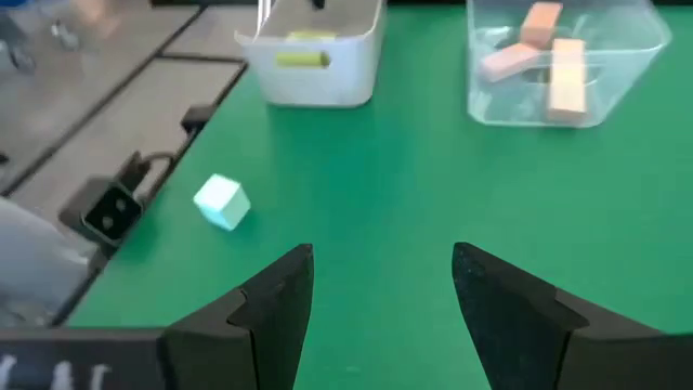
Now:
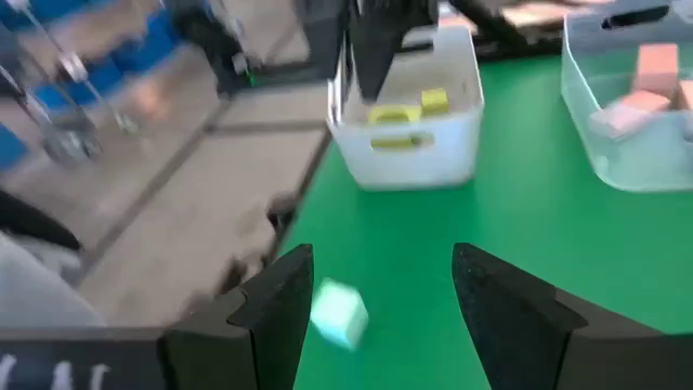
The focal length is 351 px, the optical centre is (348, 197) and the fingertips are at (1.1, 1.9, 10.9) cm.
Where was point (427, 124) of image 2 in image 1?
[325, 43]
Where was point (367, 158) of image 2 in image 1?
[273, 72]
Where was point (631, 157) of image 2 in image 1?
[499, 97]
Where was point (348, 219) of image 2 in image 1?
[255, 129]
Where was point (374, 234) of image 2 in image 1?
[273, 143]
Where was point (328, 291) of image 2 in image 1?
[212, 182]
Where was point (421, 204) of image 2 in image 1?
[321, 121]
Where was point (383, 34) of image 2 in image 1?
out of view
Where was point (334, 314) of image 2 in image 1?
[215, 200]
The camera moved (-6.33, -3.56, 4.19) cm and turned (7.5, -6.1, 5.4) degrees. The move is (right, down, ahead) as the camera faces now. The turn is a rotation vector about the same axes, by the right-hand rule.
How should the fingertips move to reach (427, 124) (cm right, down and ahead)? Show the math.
Match in image 1: (325, 43)
Lens distortion: small
With the camera's turn undone = (325, 43) rotated by (-7.5, 6.1, -5.4) degrees = (351, 96)
Parallax in x = 351 - 427 = -76 px
Pixels from centre = 351 - 348 = 3 px
Depth = (focal length · move right - pixels from centre · move ahead) / parallax = (351 · (-6.33) - 3 · 4.19) / (-76) = (-2221.83 - 12.57) / (-76) = -2234.4 / (-76) = 29.4 cm
Right of the camera = (x - centre x) · depth / focal length = (427 - 348) · 29.4 / 351 = 6.6 cm
Down from the camera = (y - centre y) · depth / focal length = (124 - 197) · 29.4 / 351 = -6.1 cm
From the fingertips = (right, down, depth) - fingertips = (6.6, -6.1, 29.4) - (1.1, 1.9, 10.9) = (5.5, -8.0, 18.5) cm
Between the fingers? no
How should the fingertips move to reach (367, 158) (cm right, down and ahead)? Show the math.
Match in image 1: (273, 72)
Lens distortion: small
With the camera's turn undone = (273, 72) rotated by (-7.5, 6.1, -5.4) degrees = (305, 129)
Parallax in x = 305 - 367 = -62 px
Pixels from centre = 305 - 348 = -43 px
Depth = (focal length · move right - pixels from centre · move ahead) / parallax = (351 · (-6.33) - (-43) · 4.19) / (-62) = (-2221.83 - (-180.17)) / (-62) = -2041.66 / (-62) = 32.9 cm
Right of the camera = (x - centre x) · depth / focal length = (367 - 348) · 32.9 / 351 = 1.8 cm
Down from the camera = (y - centre y) · depth / focal length = (158 - 197) · 32.9 / 351 = -3.7 cm
From the fingertips = (right, down, depth) - fingertips = (1.8, -3.7, 32.9) - (1.1, 1.9, 10.9) = (0.7, -5.6, 22.0) cm
Between the fingers? no
